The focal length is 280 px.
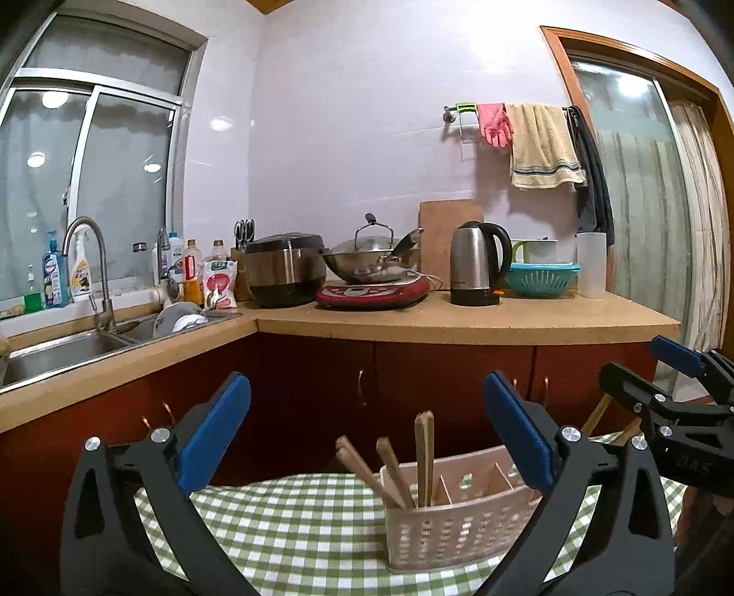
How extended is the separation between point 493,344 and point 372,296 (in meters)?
0.341

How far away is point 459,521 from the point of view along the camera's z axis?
7.13 inches

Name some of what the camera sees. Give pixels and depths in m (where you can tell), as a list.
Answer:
- green-checked worktop [298, 527]: 0.277 m
- tan countertop [459, 317]: 0.634 m
- pale perforated plastic caddy [459, 527]: 0.184 m
- brown wooden chopsticks [425, 459]: 0.160 m
- curtained window [91, 184]

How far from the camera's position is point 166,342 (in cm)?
52.5

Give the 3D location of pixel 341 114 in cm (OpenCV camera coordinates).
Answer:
(-12.2, -87.9, 116.5)

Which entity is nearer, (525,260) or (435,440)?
(435,440)

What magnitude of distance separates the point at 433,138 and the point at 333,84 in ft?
2.078

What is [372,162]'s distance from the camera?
1.154 m

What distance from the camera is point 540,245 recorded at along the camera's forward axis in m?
0.782

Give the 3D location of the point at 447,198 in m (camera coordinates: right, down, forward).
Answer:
(0.322, -0.393, 1.064)

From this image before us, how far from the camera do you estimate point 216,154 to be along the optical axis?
1193 millimetres

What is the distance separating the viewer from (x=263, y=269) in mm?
868

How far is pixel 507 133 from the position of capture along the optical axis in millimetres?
825

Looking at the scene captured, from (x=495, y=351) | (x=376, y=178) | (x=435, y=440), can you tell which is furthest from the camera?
(x=376, y=178)

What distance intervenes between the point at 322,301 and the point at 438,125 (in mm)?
878

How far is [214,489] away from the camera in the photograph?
335 millimetres

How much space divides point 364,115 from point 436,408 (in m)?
1.232

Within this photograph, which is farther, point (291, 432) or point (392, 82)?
point (392, 82)
